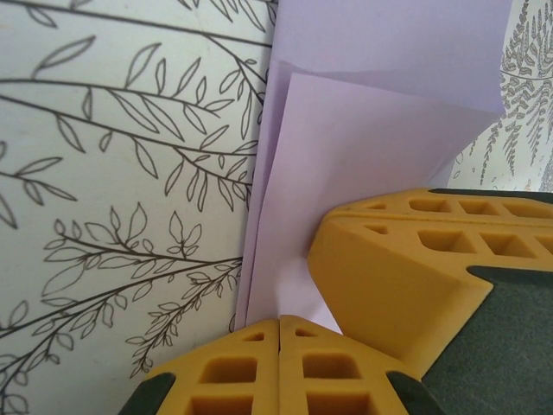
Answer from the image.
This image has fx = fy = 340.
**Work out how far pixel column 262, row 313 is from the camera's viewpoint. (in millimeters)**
It's 90 millimeters away.

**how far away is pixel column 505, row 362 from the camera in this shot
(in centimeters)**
6.3 centimeters from the camera.

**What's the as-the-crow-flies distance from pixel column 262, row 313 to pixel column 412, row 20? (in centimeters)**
Somewhere around 8.5 centimeters.

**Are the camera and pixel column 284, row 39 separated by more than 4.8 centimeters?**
yes

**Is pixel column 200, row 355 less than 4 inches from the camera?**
yes

